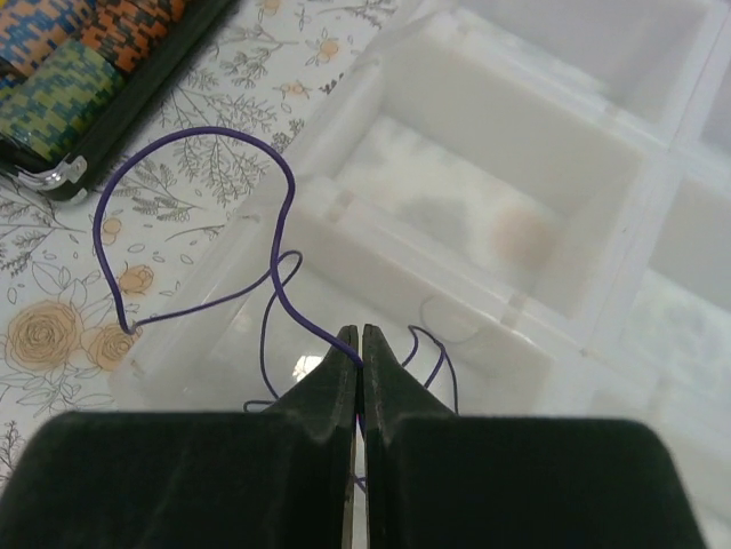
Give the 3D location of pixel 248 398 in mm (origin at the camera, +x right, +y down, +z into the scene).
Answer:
(-64, 65, 244)

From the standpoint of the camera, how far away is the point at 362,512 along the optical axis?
100mm

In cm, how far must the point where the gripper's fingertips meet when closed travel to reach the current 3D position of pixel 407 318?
9.2

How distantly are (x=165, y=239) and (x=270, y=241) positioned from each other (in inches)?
3.21

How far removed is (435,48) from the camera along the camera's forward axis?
23.6cm

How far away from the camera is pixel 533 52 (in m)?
0.324

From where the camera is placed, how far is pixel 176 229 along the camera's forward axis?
0.273 m

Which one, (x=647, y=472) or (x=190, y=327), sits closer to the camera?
(x=647, y=472)

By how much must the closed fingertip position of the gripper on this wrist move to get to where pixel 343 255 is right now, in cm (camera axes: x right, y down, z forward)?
(-0.9, -3.0, 6.4)

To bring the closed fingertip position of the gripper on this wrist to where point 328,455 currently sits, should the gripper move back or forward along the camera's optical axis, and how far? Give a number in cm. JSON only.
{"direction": "back", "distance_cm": 10.4}

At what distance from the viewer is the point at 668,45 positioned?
0.275 meters

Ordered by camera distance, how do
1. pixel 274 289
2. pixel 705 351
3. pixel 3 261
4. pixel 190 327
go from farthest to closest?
pixel 705 351, pixel 3 261, pixel 274 289, pixel 190 327

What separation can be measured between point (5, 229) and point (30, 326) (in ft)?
0.209

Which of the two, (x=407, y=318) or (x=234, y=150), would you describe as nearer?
(x=407, y=318)

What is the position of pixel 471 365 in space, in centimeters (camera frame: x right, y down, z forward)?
(5.8, 4.7, 24.8)

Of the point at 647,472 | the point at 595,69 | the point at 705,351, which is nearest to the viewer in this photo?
the point at 647,472

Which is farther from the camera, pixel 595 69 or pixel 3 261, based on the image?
pixel 595 69

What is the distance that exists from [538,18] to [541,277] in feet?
0.605

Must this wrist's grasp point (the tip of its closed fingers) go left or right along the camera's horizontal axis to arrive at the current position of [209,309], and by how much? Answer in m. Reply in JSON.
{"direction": "left", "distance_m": 0.076}

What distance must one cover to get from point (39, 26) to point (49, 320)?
17.0 centimetres

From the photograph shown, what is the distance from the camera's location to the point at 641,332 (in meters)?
0.277

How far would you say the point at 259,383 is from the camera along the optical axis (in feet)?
0.811

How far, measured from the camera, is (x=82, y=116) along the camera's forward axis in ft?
0.827

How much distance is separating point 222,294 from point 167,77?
161mm

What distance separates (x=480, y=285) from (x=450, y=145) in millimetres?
133

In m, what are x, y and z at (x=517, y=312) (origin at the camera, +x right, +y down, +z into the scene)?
(0.065, 0.014, 0.193)

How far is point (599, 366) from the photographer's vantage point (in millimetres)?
190
